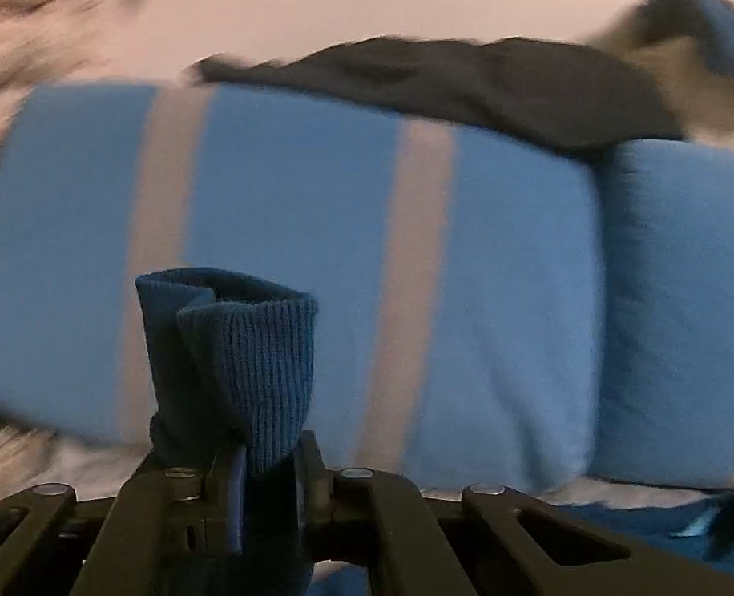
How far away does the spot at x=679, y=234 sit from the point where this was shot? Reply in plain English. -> The distance between the lens and the spot at x=679, y=234 is 0.479 metres.
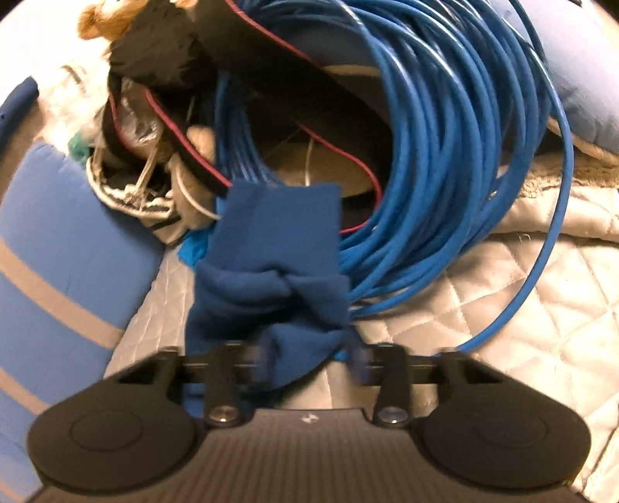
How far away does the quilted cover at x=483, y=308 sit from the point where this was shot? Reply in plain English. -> The distance between the lens and the quilted cover at x=483, y=308 is 0.132 metres.
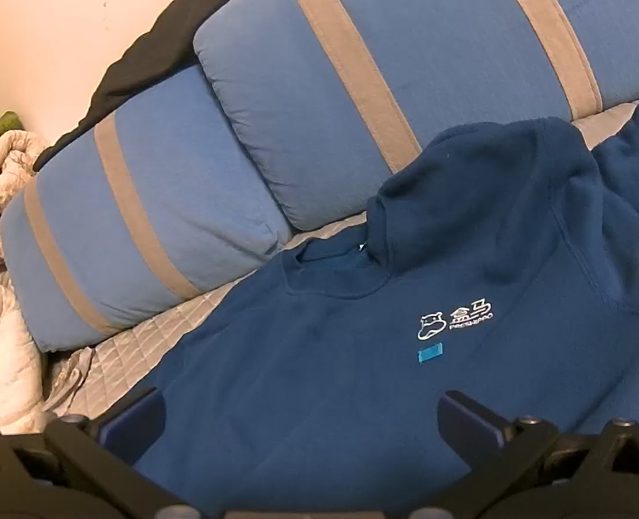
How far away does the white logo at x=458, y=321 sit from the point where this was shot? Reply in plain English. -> The distance between the lens and the white logo at x=458, y=321 is 0.301 metres.
